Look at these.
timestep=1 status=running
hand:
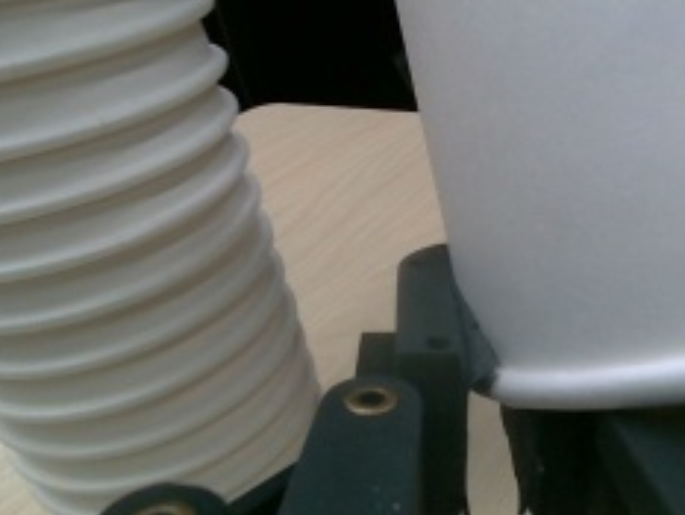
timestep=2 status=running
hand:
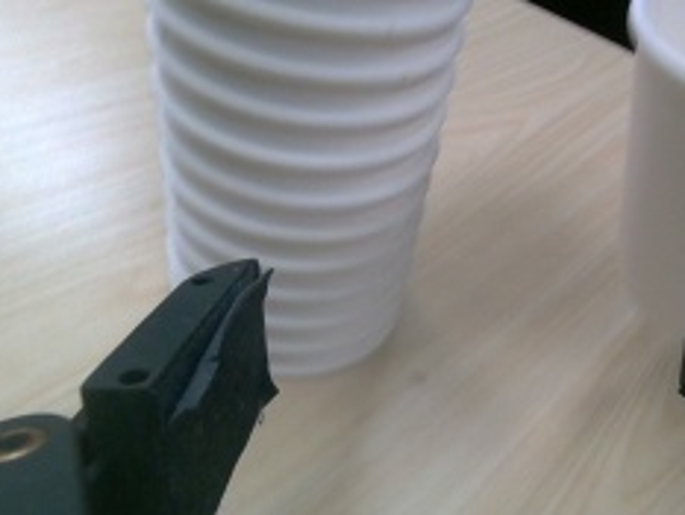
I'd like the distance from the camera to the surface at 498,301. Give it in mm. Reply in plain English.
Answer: Approximately 270 mm.
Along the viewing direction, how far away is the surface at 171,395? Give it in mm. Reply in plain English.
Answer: The surface at 171,395 sits about 71 mm away.
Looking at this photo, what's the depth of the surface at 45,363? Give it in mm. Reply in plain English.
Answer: About 224 mm.
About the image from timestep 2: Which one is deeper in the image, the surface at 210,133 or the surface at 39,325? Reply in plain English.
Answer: The surface at 39,325 is the more distant one.
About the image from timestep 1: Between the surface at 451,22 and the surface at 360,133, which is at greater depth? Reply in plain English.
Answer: The surface at 360,133 is the more distant one.
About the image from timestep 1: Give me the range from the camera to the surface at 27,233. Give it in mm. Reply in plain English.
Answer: It's about 134 mm away.
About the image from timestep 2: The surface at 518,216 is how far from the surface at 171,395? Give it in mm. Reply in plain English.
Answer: I'd say 271 mm.
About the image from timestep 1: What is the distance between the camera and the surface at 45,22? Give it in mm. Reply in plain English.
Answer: I'd say 121 mm.
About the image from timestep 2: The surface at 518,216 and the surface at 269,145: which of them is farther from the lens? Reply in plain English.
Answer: the surface at 518,216
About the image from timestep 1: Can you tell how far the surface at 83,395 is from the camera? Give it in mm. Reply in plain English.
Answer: Roughly 153 mm from the viewpoint.
